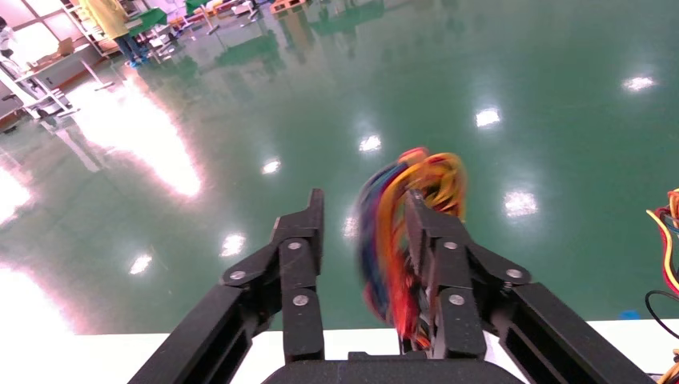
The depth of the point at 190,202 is 2443mm.
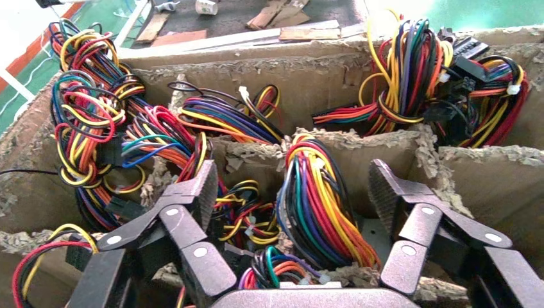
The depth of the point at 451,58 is 170mm.
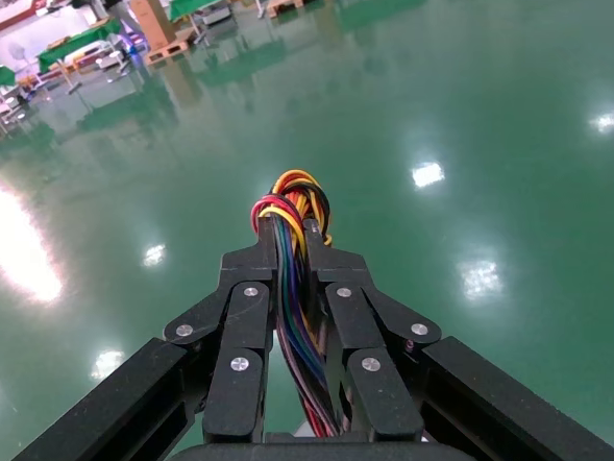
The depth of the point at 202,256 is 2288mm.
